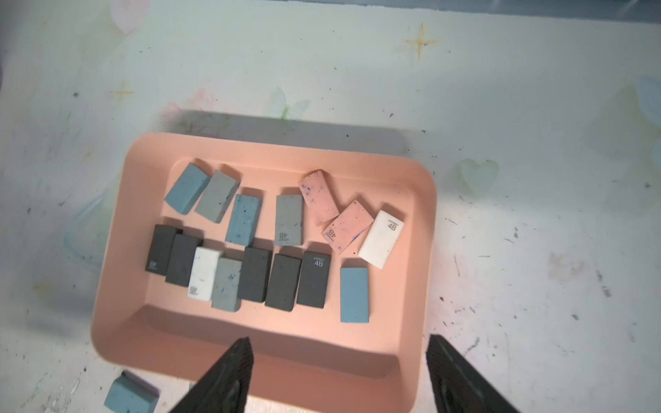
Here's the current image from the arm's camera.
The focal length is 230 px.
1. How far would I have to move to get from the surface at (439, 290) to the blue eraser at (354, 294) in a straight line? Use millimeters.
77 mm
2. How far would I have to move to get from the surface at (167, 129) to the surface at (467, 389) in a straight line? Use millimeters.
322 mm
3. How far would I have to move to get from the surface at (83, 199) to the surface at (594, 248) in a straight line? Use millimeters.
510 mm
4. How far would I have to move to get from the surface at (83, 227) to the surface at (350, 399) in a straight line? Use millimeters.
324 mm
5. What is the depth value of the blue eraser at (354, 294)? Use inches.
8.1 in
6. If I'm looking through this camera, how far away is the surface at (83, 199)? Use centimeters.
26.0 cm
